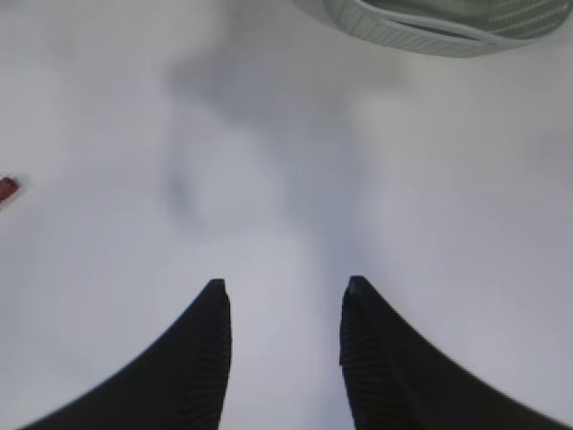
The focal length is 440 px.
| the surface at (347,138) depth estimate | 33.6 centimeters |
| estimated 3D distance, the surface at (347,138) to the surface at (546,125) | 15.6 centimeters |
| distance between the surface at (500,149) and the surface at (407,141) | 7.3 centimeters |
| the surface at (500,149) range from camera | 34.3 centimeters |
